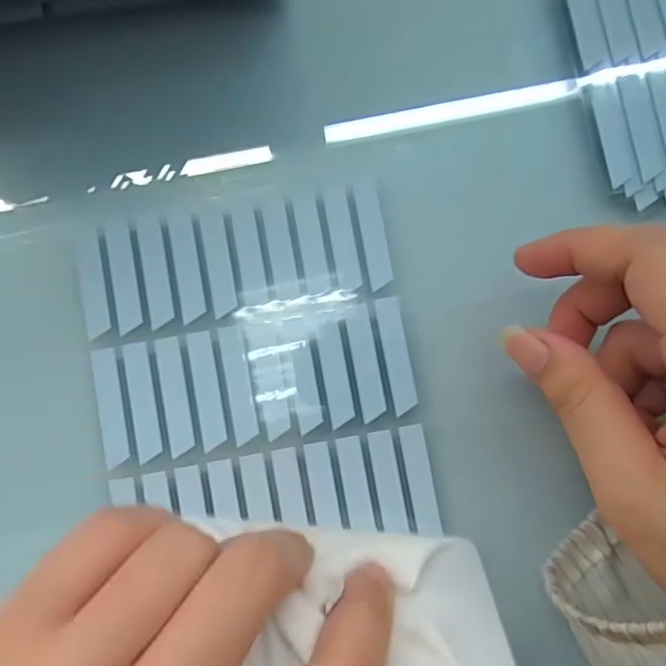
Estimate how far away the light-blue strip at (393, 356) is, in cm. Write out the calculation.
Edges: (385, 298), (407, 412)
Real size ≈ 4.2 cm
Size in pixels = √((407 − 385)² + (412 − 298)²) = 116 px
Focal length ≈ 540 px
Depth = focal length × real size / size in pixels = 540 × 4.2 / 116 = 19.6 cm
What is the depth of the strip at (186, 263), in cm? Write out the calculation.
Edges: (179, 215), (195, 320)
Real size ≈ 3.9 cm
Size in pixels = √((195 − 179)² + (320 − 215)²) = 106 px
Depth = focal length × real size / size in pixels = 540 × 3.9 / 106 = 19.9 cm
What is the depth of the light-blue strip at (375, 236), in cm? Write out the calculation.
Edges: (363, 182), (383, 287)
Real size ≈ 4.0 cm
Size in pixels = √((383 − 363)² + (287 − 182)²) = 107 px
Depth = focal length × real size / size in pixels = 540 × 4.0 / 107 = 20.2 cm
